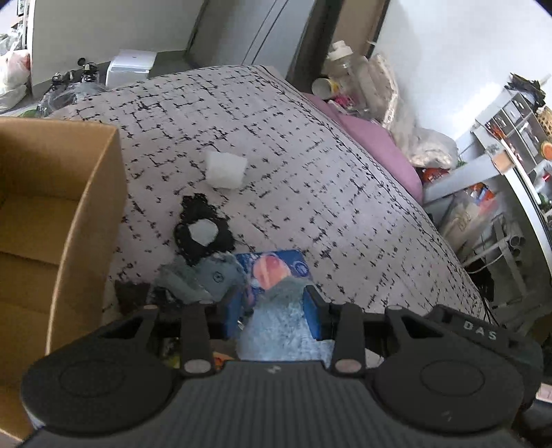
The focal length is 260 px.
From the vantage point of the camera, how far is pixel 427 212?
0.89m

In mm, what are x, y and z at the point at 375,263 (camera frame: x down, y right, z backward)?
(43, 133, -313)

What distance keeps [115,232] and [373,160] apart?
17.01 inches

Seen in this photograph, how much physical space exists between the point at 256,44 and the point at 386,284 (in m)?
1.15

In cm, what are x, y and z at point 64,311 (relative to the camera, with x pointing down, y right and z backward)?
(3.8, -9.8, -8.7)

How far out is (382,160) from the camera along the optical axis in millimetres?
497

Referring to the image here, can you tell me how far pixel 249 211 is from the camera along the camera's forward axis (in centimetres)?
27.9

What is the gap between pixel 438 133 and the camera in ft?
2.01

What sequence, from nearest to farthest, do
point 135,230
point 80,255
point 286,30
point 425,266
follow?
point 80,255 → point 135,230 → point 425,266 → point 286,30

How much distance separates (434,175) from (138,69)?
1162 mm

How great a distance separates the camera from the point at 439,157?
1.737 feet

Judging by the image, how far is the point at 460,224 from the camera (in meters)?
0.66

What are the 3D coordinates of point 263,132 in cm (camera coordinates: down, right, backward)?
(-14.2, -1.4, -35.2)

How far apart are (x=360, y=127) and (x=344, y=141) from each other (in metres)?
0.14

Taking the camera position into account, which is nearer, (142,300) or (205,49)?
(142,300)

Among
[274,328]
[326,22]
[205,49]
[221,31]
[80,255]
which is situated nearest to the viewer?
[80,255]

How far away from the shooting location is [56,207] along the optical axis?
0.17 metres

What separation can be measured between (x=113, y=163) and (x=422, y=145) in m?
0.67

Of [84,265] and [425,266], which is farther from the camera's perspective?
[425,266]

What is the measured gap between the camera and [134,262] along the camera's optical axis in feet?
0.65

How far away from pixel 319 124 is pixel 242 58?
92.1 centimetres

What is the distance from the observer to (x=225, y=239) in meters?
0.23

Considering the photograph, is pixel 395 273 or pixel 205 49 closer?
pixel 395 273
